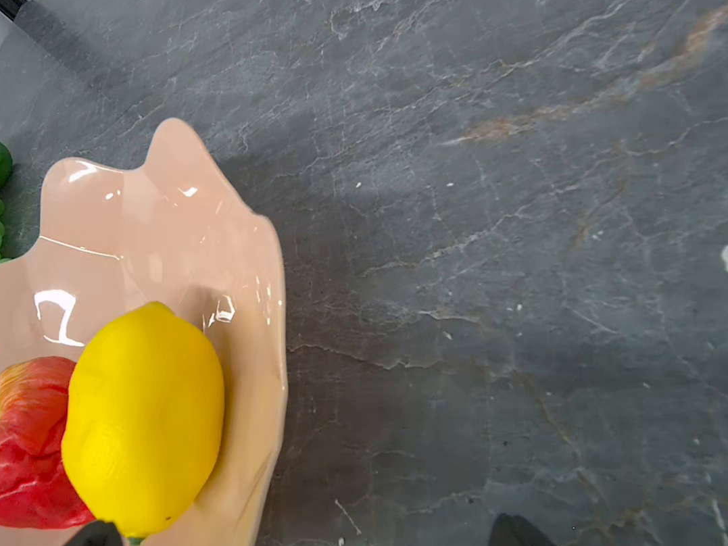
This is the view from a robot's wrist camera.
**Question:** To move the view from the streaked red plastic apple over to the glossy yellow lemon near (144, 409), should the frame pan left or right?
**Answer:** right

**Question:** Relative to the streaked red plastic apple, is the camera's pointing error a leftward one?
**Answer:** no

